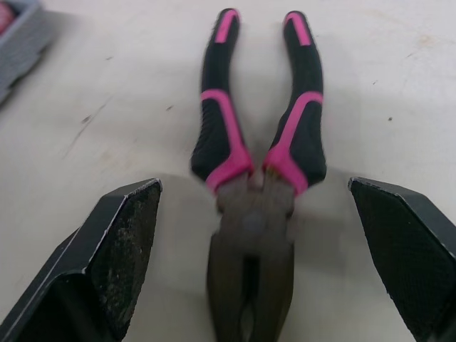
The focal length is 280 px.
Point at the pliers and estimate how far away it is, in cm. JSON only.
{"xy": [251, 263], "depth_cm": 7.9}
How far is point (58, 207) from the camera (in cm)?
10.4
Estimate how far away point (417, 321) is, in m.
0.064
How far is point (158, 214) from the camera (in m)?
0.102
